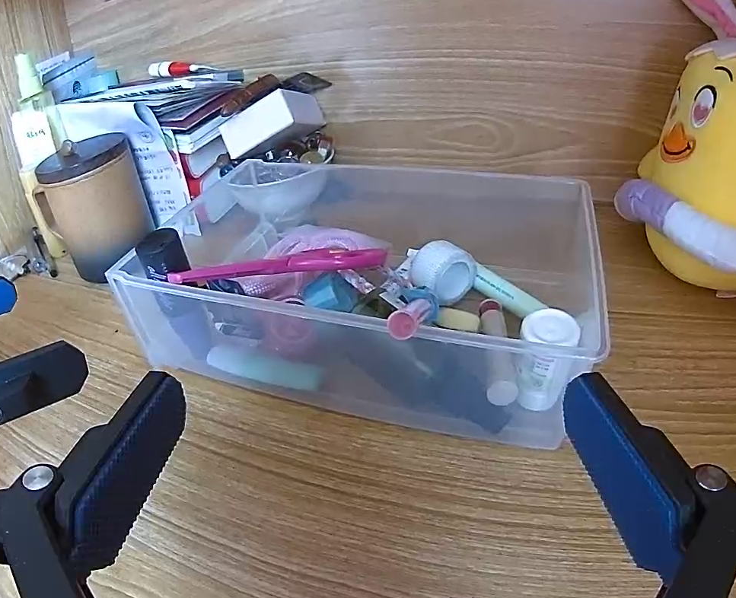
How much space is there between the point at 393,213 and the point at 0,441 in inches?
13.03

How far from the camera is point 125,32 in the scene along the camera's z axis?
43.3 centimetres

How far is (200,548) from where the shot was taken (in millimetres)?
190

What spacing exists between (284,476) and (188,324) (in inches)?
3.78

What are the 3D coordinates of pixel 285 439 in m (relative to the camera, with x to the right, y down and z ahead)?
(-0.043, 0.075, 0.241)

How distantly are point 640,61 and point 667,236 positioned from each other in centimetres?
18.2

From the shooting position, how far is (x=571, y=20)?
309mm

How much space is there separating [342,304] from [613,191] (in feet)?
0.965

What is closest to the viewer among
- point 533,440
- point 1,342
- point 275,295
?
point 533,440

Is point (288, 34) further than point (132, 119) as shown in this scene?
Yes

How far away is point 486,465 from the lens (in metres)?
0.215

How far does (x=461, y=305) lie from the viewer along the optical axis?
307 millimetres

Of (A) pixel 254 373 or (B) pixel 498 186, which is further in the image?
(B) pixel 498 186

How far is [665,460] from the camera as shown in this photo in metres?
0.067

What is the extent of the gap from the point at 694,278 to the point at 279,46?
16.13 inches

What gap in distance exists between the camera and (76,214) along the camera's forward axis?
33.1cm

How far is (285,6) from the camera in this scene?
37.5cm

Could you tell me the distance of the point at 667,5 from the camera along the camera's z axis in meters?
0.268

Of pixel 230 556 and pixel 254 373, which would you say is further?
pixel 254 373

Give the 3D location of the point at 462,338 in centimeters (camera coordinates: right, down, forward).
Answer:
(3.7, 1.6, 18.1)

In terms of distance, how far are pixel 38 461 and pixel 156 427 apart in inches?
8.76

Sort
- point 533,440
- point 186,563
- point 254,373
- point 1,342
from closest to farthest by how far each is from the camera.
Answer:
point 186,563 < point 533,440 < point 254,373 < point 1,342

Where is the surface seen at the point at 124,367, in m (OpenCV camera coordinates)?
(-0.168, 0.051, 0.294)
